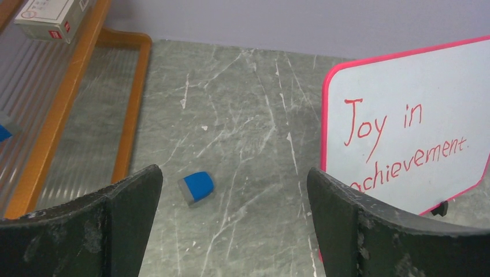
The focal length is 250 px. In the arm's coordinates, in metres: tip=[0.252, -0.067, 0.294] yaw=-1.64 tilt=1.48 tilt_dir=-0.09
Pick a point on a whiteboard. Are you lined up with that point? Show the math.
Whiteboard: pixel (409, 156)
Spot straight below the gripper: (205, 253)
Offset right in the image ≈ 0.287 m
Offset up in the image ≈ 0.123 m
Image right, in the arm's axes = (cos(yaw), sin(yaw)) = (cos(-1.64), sin(-1.64)) = (-0.069, -0.998)
Image up, in the arm's axes = (-sin(yaw), cos(yaw)) = (0.998, -0.069)
Move = offset right * image right + offset up * image up = 0.287 * (-0.069, -0.998) + 0.123 * (0.998, -0.069) = (0.103, -0.295) m
New position = tip + move = (0.252, -0.067) + (0.103, -0.295) = (0.355, -0.362) m
Length of the move = sqrt(0.103^2 + (-0.295)^2) = 0.312 m
Lined up (within 0.02 m)? 0.312 >= 0.02, so no
